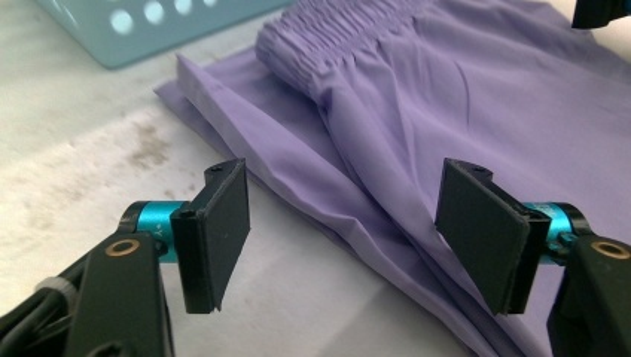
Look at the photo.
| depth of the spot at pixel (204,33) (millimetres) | 176 |
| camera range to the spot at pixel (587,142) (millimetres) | 165 |
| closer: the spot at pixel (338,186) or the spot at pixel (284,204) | spot at pixel (338,186) |
